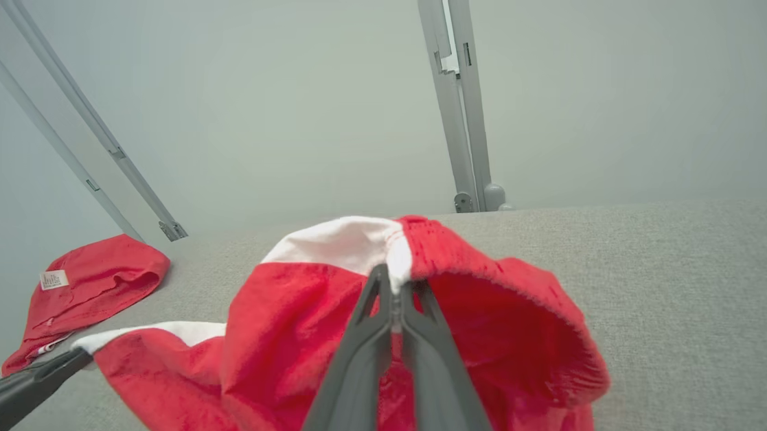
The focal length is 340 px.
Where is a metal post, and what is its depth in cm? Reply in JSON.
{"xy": [454, 105], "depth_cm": 60.4}
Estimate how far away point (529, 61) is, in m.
0.526
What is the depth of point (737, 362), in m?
0.181
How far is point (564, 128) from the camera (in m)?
0.568
